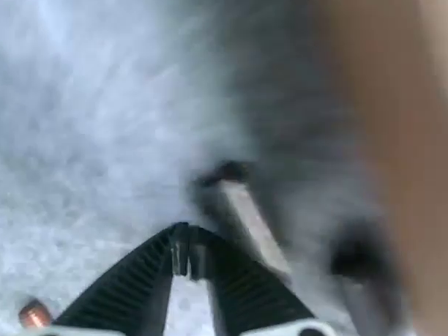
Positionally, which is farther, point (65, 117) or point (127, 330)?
point (65, 117)

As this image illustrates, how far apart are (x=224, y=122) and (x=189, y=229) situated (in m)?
0.039

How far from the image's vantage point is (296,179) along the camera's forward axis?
0.384 ft

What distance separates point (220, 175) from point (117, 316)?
0.053 meters

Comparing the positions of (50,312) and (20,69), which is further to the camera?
(50,312)

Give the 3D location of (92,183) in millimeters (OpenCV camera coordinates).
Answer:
(-45, 5, 113)

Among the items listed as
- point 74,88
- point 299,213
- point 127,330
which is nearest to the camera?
point 127,330

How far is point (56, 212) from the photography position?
117 millimetres

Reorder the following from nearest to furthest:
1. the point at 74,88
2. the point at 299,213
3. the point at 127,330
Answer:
the point at 127,330 → the point at 74,88 → the point at 299,213

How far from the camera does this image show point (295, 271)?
0.436 feet

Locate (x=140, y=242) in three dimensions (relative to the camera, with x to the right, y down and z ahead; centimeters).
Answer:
(-3.1, 2.8, 12.5)

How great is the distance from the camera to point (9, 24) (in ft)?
0.303

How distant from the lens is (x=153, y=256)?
0.104 metres

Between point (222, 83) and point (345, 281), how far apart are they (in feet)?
0.273

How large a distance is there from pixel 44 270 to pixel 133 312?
64mm

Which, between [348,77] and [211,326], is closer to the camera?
[348,77]

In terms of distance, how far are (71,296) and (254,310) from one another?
85mm

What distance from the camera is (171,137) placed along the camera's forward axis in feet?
0.357

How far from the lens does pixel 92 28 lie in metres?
0.095

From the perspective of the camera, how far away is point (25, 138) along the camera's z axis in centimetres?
10.6

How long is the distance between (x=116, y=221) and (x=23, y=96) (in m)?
0.051

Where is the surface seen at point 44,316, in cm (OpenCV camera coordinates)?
(-7.3, 6.0, 13.5)

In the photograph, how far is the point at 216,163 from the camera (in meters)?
0.113
